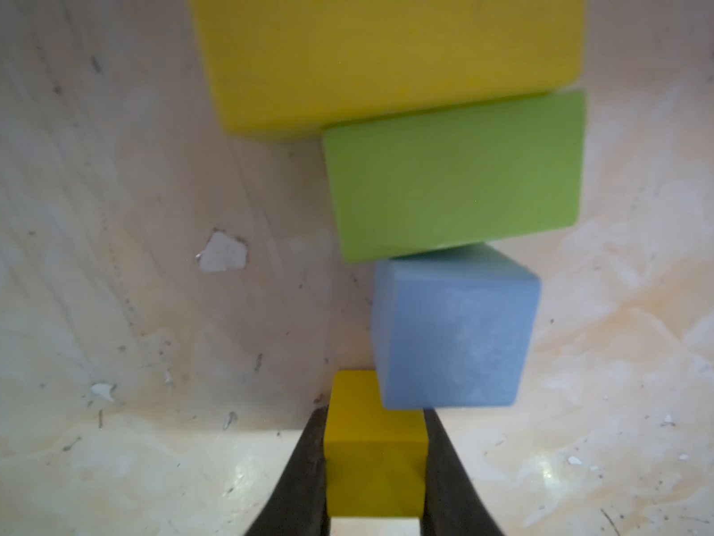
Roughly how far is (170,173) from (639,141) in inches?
4.99

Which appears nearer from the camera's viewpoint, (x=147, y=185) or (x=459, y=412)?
(x=147, y=185)

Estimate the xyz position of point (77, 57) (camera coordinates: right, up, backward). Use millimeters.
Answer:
(-61, 43, -67)

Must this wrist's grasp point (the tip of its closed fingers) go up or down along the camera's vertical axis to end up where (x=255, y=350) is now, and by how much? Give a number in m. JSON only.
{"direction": "up", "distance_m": 0.024}

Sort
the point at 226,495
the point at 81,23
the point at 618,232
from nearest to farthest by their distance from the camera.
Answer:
the point at 81,23 → the point at 618,232 → the point at 226,495

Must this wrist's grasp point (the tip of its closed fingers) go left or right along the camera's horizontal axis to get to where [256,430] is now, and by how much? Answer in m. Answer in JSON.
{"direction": "left", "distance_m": 0.037}

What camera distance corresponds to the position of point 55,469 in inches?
3.98

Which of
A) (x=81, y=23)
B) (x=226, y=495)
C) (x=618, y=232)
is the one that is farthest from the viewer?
(x=226, y=495)

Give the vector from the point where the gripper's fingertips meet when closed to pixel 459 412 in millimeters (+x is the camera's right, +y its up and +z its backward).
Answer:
(32, -1, -9)

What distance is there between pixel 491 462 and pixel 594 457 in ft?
0.141

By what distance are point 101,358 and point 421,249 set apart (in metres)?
0.096

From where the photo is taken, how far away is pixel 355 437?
7.4cm

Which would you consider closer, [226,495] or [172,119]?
[172,119]

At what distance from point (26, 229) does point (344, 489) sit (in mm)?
100

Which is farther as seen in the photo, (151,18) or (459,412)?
(459,412)

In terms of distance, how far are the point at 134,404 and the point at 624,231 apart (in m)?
0.158

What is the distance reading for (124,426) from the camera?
0.098 m

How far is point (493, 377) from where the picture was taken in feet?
0.213

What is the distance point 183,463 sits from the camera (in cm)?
10.4

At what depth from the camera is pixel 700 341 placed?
0.103 metres

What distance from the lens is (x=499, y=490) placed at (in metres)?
0.119

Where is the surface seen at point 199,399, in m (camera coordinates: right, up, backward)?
(-0.049, -0.038, -0.097)

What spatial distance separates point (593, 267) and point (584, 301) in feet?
0.036

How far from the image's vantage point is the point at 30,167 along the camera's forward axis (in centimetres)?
7.3

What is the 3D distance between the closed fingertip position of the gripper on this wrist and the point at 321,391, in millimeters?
18

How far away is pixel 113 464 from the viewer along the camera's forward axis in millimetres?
102

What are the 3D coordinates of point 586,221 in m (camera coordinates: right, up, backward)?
(0.069, 0.013, -0.086)
